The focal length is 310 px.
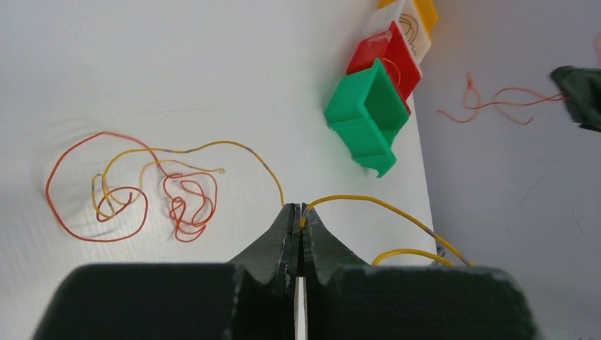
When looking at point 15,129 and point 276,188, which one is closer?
point 15,129

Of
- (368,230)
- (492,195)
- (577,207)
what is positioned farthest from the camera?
(492,195)

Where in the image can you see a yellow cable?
[361,197]

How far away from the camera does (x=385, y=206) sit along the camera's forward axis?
0.648m

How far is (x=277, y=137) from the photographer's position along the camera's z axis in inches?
17.35

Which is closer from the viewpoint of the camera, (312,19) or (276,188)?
(276,188)

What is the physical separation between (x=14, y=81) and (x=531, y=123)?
880mm

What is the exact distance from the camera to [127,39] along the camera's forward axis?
0.301 metres

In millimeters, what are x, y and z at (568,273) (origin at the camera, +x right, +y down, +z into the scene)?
(619, 235, 714)

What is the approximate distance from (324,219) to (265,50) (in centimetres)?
27.3

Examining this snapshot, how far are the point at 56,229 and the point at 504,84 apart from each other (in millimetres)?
859

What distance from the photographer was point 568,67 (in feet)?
1.177

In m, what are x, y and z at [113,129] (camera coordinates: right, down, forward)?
(-0.180, -0.041, 0.287)

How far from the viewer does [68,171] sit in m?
0.259

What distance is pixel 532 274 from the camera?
0.764 m

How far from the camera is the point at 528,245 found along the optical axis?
0.757 m

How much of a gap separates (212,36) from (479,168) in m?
0.721

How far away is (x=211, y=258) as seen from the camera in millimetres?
352
